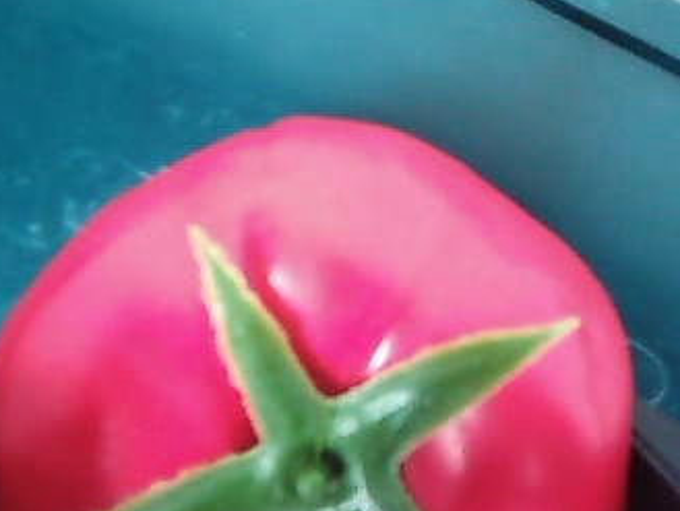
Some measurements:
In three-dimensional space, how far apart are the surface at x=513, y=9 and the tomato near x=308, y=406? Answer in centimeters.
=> 10 cm.
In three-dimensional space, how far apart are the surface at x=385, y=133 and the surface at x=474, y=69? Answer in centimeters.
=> 7 cm.
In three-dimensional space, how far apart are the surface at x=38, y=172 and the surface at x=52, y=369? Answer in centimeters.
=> 8 cm.
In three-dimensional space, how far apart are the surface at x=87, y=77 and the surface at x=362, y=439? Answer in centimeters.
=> 10 cm.
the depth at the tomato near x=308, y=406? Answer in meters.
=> 0.08 m.
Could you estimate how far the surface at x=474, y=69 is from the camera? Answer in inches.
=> 6 in.
